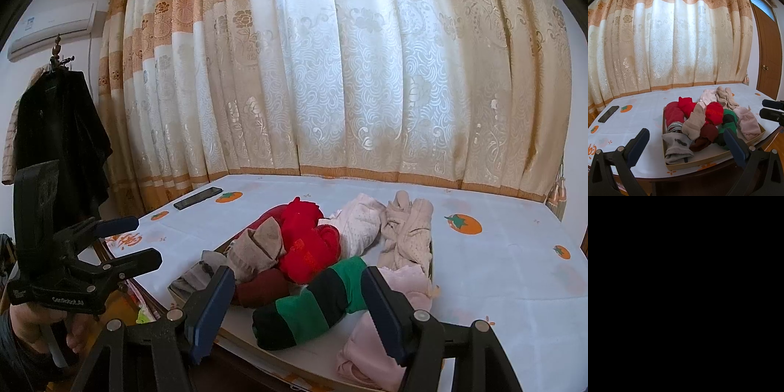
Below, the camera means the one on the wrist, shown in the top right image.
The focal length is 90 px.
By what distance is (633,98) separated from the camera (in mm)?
552

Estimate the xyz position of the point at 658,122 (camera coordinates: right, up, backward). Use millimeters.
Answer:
(-102, -91, -330)

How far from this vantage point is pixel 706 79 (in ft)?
2.281

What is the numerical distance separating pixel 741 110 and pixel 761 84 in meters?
1.029

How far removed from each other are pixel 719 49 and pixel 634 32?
2.030 feet

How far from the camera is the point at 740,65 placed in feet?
2.198

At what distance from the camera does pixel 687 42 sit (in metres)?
0.542

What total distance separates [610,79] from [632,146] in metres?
0.712

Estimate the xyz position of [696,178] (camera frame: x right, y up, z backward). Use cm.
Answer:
(2.3, -18.1, -14.8)

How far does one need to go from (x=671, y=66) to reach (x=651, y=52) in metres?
0.173

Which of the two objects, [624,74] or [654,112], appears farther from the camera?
[624,74]

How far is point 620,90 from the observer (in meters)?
0.576

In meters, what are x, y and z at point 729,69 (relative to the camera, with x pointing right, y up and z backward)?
(0.360, 0.238, -0.678)

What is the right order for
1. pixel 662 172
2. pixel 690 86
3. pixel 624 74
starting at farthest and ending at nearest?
pixel 690 86 > pixel 624 74 > pixel 662 172

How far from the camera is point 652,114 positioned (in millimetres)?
378

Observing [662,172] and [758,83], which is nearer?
[662,172]

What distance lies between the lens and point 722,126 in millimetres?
248

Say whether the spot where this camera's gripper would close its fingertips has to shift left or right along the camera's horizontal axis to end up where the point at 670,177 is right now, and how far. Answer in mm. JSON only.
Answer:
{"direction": "left", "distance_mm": 35}

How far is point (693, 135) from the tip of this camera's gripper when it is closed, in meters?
0.099

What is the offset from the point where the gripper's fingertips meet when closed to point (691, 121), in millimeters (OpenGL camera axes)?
(12, -16, -92)

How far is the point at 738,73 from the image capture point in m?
0.707

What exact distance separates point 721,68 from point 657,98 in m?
0.529

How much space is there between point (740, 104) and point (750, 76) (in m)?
0.639

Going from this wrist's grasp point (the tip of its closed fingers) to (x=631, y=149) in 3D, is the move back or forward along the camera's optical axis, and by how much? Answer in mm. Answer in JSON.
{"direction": "back", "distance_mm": 70}

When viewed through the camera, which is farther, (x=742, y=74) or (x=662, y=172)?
(x=742, y=74)

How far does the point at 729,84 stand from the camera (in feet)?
2.427

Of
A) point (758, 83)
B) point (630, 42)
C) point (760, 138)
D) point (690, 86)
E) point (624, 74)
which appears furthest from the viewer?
point (758, 83)
